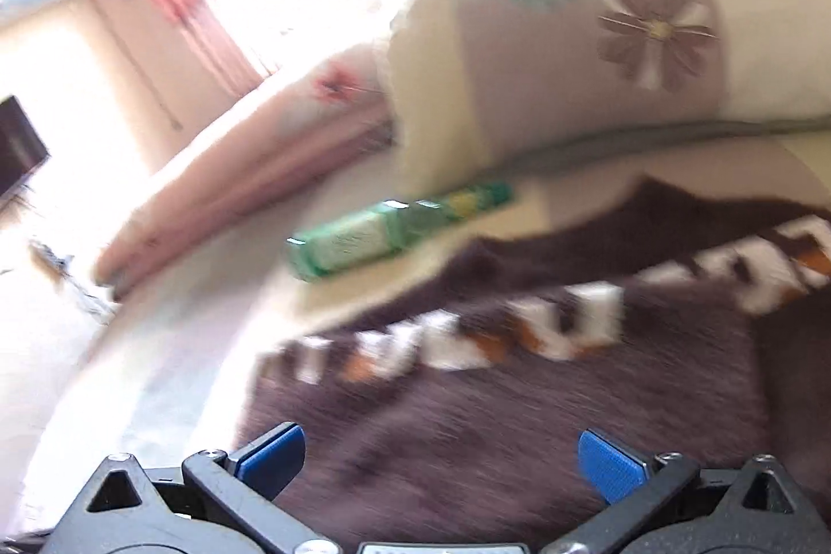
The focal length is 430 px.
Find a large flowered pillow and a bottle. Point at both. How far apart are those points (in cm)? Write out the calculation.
Large flowered pillow: pixel (526, 43), depth ≈ 31.5 cm
Bottle: pixel (377, 232), depth ≈ 41.2 cm
Offset in the image plane ≈ 21.3 cm
Depth offset = 41.2 - 31.5 = 9.7 cm
Straight-line distance = √(offset in the image plane² + depth offset²) = √(21.3² + 9.7²) = 23.4 cm
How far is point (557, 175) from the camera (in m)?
0.381
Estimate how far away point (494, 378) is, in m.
0.230
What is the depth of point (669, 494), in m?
0.070
